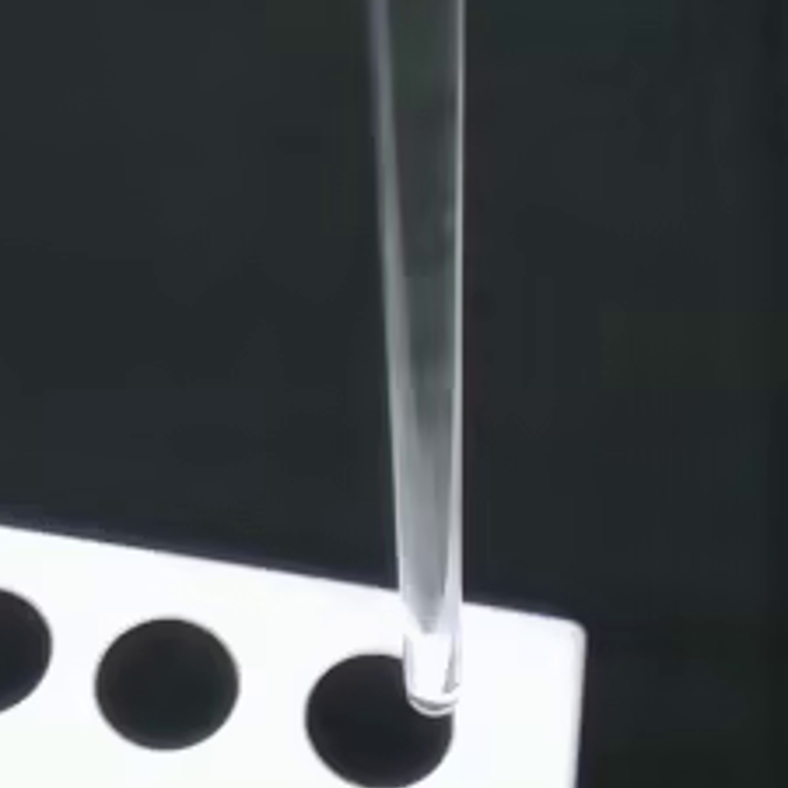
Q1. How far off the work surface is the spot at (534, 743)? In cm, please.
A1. It's 8.7 cm up.

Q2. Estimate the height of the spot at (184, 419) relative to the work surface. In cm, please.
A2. It's 0.0 cm up.

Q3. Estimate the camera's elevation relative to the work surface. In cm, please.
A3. It's 38.9 cm up.

